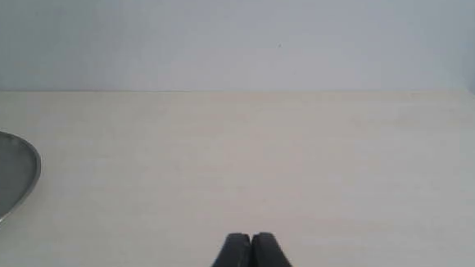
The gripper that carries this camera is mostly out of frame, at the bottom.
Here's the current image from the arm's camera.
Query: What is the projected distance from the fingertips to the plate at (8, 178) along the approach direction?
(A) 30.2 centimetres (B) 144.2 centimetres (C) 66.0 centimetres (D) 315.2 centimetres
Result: (A)
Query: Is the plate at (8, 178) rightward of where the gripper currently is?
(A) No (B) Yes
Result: (A)
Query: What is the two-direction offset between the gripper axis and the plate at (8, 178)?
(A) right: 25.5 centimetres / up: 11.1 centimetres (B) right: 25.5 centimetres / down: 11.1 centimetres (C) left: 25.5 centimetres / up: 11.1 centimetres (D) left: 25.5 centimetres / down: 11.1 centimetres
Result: (D)
